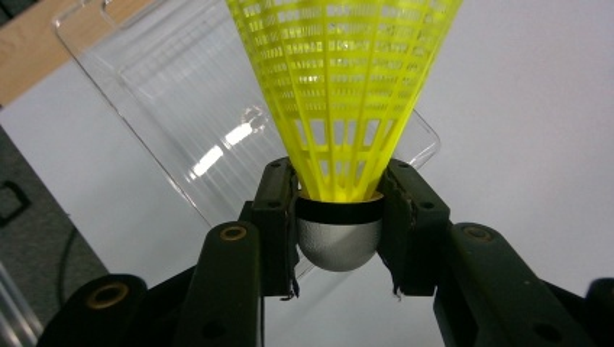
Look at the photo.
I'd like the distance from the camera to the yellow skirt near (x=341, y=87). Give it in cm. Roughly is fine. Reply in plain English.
About 8 centimeters from the camera.

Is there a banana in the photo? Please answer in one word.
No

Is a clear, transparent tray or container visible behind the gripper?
Yes, it is visible.

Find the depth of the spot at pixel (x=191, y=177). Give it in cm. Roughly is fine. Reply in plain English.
Roughly 28 centimeters.

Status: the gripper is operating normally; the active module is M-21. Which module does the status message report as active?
The active module is M-21.

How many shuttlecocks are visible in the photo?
One shuttlecock.

